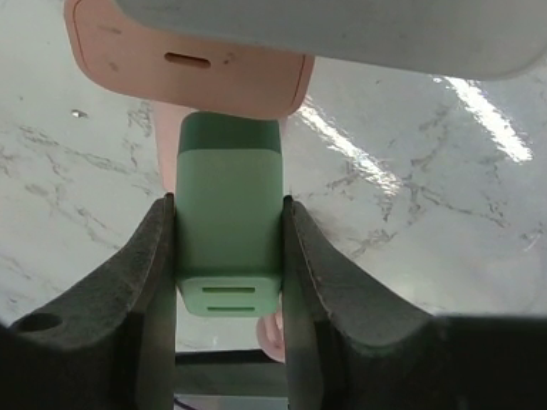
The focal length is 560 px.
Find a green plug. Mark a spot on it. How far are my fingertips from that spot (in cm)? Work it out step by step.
Where the fingertips would meet: at (232, 210), depth ≈ 14.9 cm
Green plug: at (231, 160), depth ≈ 13.8 cm
Forward = object depth - fingertip depth = 13.8 - 14.9 = -1.1 cm
Right of the fingertips ≈ 0.0 cm
Down from the fingertips ≈ -1.4 cm
Distance = √(forward² + right² + down²) = √((-1.1)² + 0.0² + (-1.4)²) = 1.8 cm
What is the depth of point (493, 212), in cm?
24.8
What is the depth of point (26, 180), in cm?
31.1
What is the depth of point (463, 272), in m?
0.305
